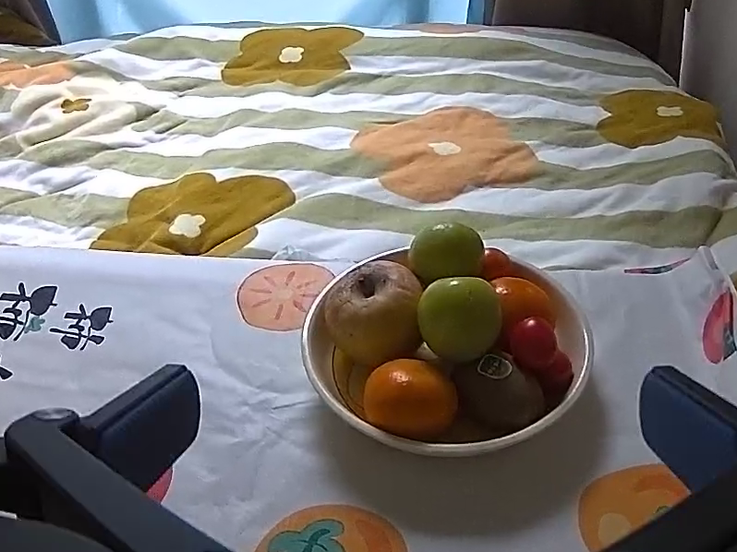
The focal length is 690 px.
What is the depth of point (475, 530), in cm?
38.3
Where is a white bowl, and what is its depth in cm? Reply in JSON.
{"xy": [579, 339], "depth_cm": 47.7}
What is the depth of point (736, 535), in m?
0.063
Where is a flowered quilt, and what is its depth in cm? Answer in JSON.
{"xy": [267, 131], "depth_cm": 115.5}
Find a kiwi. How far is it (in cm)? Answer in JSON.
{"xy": [502, 391], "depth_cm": 42.6}
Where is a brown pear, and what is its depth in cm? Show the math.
Location: (374, 310)
Edges: (323, 332), (420, 297)
Apparent span = √((420 - 323)² + (332 - 297)²) = 103 px
Actual span ≈ 7.2 cm
Distance = focal length · actual span / apparent span = 690 · 7.2 / 103 = 48.2 cm
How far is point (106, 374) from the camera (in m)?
0.478
